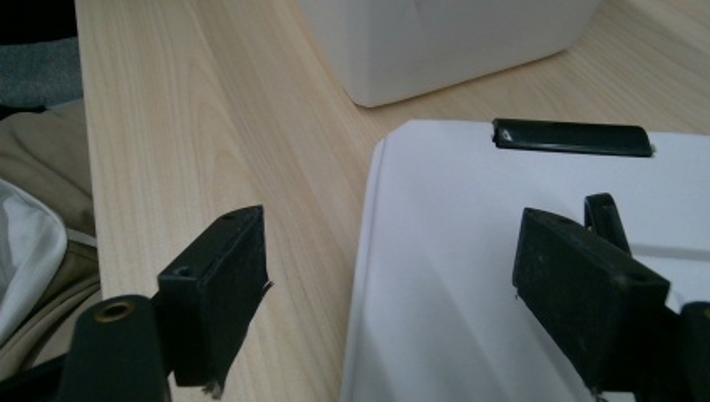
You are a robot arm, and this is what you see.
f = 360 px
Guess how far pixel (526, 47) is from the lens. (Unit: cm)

Around 21.6cm.

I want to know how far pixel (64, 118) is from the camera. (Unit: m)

Approximately 0.328m.

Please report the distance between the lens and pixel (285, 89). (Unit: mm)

Close to 228mm.

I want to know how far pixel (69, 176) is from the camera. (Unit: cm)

That's 30.8cm.

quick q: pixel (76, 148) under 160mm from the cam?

No

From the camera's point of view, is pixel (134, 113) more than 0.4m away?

No

